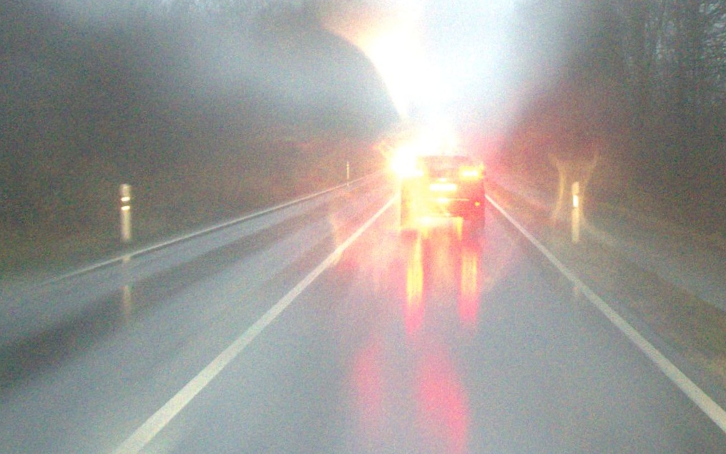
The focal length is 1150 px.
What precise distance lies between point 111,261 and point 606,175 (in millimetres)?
8860

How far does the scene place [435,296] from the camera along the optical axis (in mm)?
22723

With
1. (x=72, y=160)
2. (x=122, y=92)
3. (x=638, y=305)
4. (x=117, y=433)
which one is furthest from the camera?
(x=122, y=92)

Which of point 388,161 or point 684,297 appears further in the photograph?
point 388,161

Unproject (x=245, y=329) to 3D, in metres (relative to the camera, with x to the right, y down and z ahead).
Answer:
(-0.97, 0.81, 9.87)

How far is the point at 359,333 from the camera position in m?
9.91

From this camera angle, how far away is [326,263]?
625 inches

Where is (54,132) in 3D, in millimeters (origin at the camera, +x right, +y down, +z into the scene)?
(-9027, -2683, 34892)

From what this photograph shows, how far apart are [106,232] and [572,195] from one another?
8.54 metres

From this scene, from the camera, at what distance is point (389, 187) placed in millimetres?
22629

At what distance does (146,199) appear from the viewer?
21426 mm

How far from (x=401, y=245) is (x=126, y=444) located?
1655 cm

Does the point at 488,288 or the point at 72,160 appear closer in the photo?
the point at 488,288

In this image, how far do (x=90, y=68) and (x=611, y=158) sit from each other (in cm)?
2219

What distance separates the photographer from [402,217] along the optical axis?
22735 mm

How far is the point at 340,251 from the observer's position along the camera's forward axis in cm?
1780

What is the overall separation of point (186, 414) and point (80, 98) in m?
32.4

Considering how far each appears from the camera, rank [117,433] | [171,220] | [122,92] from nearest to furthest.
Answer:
[117,433] → [171,220] → [122,92]

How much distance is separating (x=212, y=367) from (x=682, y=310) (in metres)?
5.49

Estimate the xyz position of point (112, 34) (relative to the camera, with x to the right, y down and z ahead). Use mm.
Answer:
(-9516, -7030, 44898)

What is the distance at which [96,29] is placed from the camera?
147 ft

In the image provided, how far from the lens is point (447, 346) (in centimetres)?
2263
